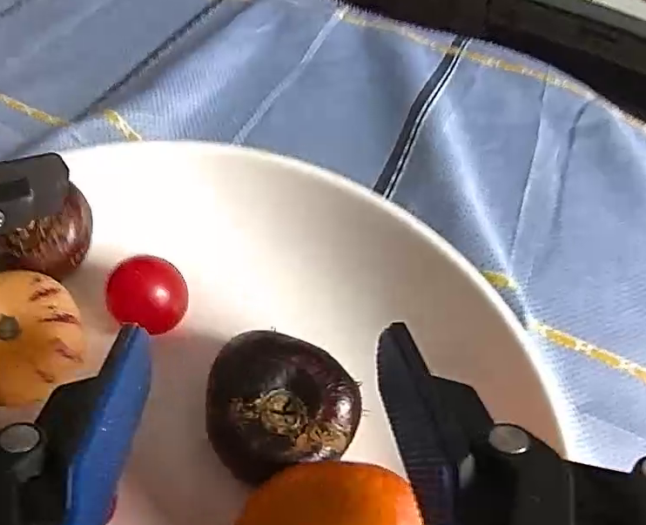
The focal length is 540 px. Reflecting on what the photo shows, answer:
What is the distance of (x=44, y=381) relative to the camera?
0.140m

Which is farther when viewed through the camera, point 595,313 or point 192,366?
point 595,313

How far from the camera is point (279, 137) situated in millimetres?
246

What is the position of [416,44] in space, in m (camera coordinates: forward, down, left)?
(0.294, -0.127, -0.058)

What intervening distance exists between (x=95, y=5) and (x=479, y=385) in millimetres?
346

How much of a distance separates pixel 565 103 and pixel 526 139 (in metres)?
0.046

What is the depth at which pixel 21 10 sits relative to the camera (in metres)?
0.326

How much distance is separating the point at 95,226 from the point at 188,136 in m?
0.078

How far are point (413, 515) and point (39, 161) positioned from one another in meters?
0.134

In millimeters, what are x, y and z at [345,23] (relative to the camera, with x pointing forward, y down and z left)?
(304, -145, -16)

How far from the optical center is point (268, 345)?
150 millimetres

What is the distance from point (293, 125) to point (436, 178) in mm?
73

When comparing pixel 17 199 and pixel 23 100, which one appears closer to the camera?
pixel 17 199

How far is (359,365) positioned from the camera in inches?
6.71

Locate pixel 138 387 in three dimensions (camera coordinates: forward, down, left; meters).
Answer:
(0.106, 0.027, 0.038)

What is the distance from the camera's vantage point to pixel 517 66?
0.942ft

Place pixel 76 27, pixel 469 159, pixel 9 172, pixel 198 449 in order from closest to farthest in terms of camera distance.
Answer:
pixel 9 172 < pixel 198 449 < pixel 469 159 < pixel 76 27

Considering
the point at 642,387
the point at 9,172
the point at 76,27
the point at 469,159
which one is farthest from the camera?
the point at 76,27

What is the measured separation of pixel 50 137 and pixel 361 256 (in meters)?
0.166

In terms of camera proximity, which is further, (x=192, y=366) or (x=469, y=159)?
(x=469, y=159)

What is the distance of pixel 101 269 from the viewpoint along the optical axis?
7.16 inches

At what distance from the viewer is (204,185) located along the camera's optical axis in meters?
0.185

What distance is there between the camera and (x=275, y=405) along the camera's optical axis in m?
0.140
